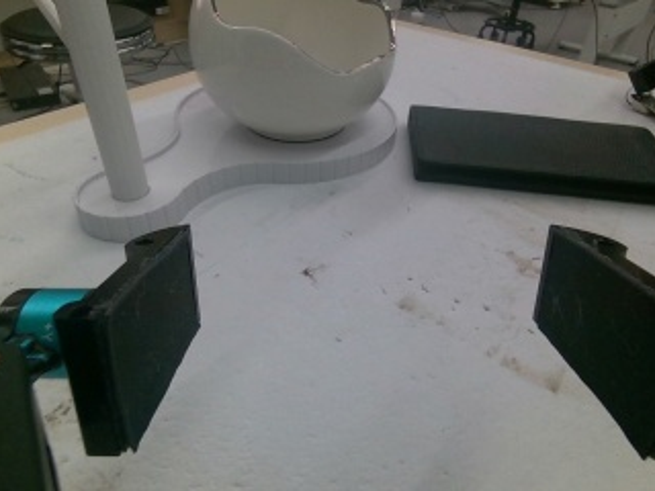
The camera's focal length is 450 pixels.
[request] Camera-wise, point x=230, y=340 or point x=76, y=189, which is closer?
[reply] Point x=230, y=340
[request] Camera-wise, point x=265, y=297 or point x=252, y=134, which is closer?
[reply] Point x=265, y=297
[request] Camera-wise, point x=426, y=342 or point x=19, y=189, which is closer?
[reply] Point x=426, y=342
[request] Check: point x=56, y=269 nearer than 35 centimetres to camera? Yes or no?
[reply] Yes
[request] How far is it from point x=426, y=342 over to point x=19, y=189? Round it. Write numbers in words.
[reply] Twenty-five centimetres
